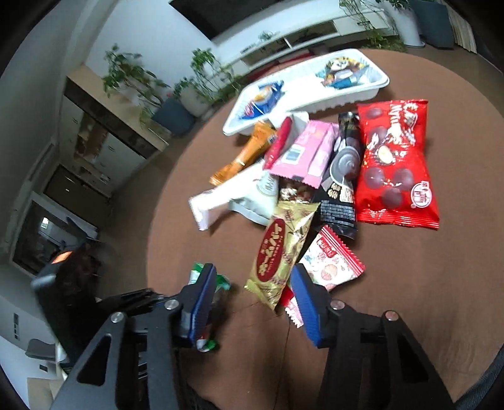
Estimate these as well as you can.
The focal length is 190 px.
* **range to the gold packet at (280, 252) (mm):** 139
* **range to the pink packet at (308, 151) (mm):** 152
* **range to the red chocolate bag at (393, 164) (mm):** 106
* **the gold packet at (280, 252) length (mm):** 81
